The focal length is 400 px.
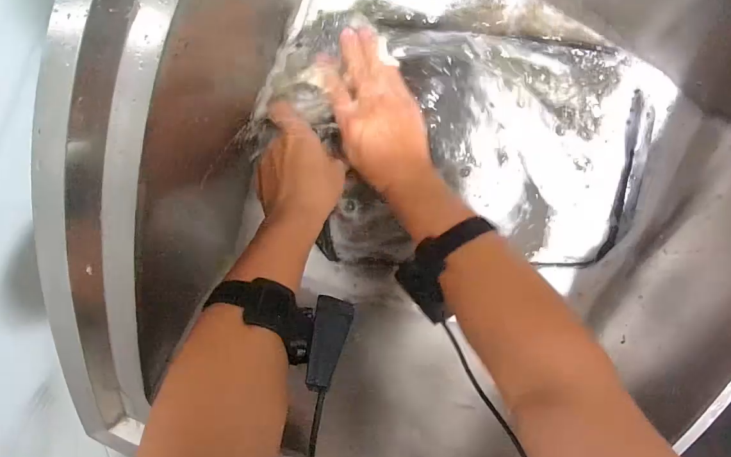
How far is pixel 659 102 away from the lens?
0.367 metres

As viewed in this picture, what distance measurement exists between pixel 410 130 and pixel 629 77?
0.908 feet

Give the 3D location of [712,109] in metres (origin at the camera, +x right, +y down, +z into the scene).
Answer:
(0.448, -0.171, 0.353)

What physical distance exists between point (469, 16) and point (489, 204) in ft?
0.724

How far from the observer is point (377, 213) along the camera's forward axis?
47.5 cm

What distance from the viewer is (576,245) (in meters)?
0.467

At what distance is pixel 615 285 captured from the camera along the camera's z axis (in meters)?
0.485

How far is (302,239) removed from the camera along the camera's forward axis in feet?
1.039

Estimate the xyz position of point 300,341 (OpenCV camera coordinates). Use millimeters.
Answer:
(-48, 79, 268)

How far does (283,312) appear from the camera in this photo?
269 millimetres

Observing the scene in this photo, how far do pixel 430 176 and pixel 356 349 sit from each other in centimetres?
23.8

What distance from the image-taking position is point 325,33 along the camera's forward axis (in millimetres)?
357

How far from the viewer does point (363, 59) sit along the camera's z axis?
0.376 meters

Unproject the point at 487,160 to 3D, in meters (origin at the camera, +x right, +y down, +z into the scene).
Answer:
(0.138, -0.079, 0.434)

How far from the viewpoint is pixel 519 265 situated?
11.27 inches
